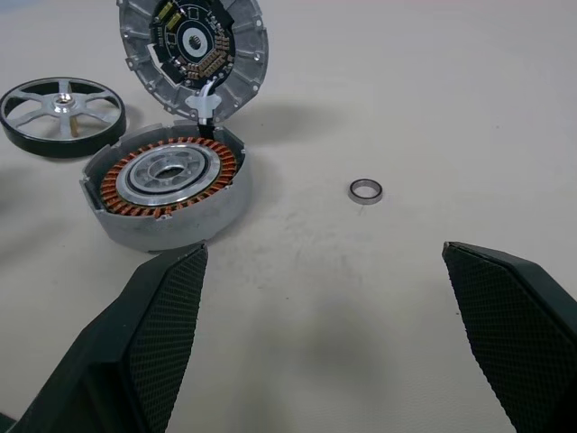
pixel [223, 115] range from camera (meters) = 0.23
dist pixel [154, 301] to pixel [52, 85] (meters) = 0.30
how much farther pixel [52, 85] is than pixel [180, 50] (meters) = 0.07
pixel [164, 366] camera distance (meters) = 0.07
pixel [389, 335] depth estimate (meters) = 0.15
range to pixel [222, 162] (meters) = 0.21
